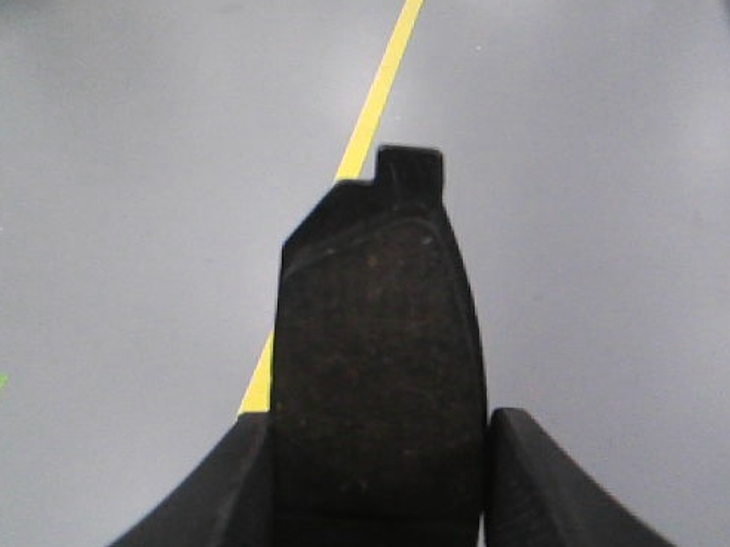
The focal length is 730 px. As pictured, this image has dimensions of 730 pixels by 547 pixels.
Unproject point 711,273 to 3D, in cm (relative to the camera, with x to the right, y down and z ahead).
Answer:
(74.0, 0.0, 155.3)

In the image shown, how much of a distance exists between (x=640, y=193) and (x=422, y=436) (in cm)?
176.1

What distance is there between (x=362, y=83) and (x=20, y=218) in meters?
0.98

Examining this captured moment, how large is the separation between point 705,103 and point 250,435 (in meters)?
2.20

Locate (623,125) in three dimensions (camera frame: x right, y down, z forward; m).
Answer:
(0.693, -0.397, 1.952)

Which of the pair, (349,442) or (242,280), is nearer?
(349,442)

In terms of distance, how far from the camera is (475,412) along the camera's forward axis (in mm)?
121

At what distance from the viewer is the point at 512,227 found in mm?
1664

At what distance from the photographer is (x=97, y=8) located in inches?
99.08

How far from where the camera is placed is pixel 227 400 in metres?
1.33

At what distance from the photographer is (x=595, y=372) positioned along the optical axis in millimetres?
1368

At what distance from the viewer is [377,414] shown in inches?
4.76

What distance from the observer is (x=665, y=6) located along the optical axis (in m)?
2.45

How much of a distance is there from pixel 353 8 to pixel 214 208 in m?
1.10

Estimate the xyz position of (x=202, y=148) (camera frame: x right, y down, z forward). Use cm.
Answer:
(-41.8, -32.2, 190.7)

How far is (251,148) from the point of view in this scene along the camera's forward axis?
1900 mm

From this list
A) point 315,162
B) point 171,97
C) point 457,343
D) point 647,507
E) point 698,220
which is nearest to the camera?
point 457,343

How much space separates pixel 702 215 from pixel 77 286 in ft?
4.59

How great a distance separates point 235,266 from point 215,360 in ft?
0.85

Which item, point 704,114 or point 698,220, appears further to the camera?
point 704,114

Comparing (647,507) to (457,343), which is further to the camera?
(647,507)

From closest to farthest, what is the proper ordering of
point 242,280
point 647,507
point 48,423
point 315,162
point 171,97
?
point 647,507, point 48,423, point 242,280, point 315,162, point 171,97

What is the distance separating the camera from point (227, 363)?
1.40 m
